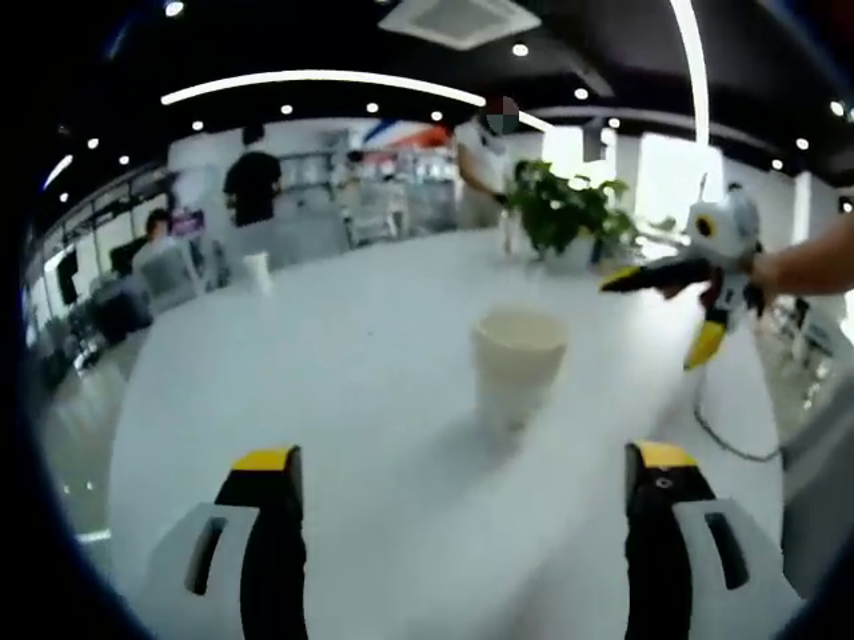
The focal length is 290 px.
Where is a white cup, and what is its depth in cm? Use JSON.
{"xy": [505, 347], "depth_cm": 18.8}
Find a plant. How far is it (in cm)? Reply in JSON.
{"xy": [558, 212], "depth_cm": 63.8}
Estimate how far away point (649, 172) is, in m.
3.570
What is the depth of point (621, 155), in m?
3.839
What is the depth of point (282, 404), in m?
0.279
